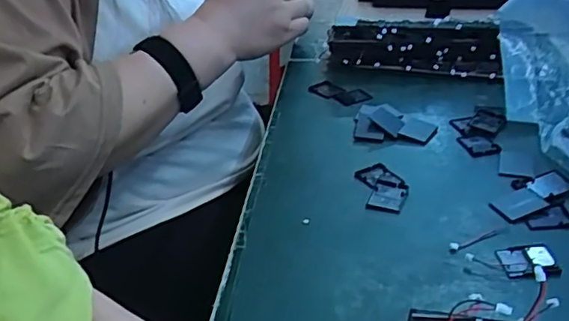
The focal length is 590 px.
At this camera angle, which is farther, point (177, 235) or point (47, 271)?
point (177, 235)

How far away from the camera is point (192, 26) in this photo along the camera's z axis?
1.798 feet

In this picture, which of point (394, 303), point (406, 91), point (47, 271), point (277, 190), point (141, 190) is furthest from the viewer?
point (141, 190)

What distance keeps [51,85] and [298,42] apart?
32.9 centimetres

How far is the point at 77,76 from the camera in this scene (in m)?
0.493

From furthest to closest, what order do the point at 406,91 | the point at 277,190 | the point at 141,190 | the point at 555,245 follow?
the point at 141,190 > the point at 406,91 > the point at 277,190 > the point at 555,245

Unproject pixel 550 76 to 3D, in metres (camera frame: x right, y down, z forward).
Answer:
(0.234, -0.073, 0.516)

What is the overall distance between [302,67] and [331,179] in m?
0.250

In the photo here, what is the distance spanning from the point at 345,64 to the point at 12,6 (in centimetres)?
31.9

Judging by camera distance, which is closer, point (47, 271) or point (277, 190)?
point (47, 271)

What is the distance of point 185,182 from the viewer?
66.8cm

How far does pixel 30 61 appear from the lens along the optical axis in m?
0.457

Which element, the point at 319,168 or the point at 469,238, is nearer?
the point at 469,238

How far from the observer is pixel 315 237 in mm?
392

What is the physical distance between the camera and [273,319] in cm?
32.6

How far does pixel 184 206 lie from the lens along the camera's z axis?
0.661 meters

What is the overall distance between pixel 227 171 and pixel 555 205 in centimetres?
39.8

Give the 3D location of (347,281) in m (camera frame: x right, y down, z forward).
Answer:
(0.037, 0.071, 0.345)

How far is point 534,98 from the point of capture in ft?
1.651

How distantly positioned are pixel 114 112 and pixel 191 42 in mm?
106

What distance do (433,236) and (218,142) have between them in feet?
1.210

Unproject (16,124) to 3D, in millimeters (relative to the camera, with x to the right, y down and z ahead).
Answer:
(-203, -27, 445)

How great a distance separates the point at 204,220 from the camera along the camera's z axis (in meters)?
0.667
